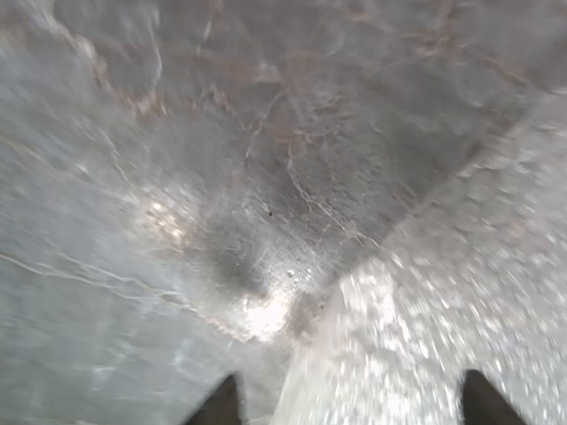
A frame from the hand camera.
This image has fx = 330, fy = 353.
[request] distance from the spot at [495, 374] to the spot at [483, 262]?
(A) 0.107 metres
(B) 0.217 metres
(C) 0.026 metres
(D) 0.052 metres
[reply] D
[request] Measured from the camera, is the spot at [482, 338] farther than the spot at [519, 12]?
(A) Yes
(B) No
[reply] A
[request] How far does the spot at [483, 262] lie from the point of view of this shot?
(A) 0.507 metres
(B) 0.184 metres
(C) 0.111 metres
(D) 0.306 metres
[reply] C
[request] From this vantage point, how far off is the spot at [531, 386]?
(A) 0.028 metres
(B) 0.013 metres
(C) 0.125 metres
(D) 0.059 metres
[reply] C
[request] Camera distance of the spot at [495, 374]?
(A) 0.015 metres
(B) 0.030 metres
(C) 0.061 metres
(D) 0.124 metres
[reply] D
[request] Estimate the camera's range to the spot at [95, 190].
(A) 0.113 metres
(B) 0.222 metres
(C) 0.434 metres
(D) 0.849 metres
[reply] A
